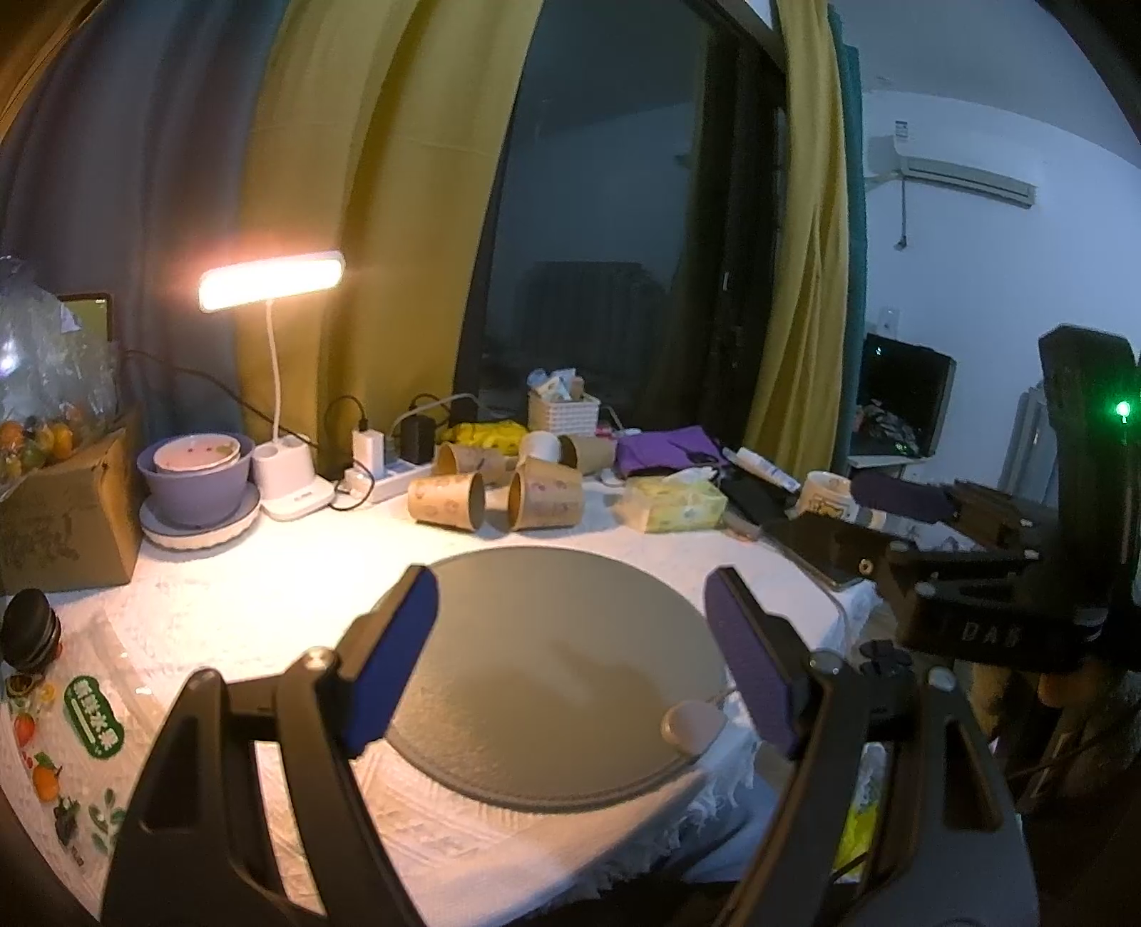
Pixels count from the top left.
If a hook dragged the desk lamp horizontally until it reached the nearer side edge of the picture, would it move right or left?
left
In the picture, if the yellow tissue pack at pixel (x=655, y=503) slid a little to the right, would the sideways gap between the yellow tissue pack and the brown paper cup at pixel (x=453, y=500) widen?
yes
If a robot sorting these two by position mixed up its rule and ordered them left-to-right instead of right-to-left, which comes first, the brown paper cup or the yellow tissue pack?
the brown paper cup
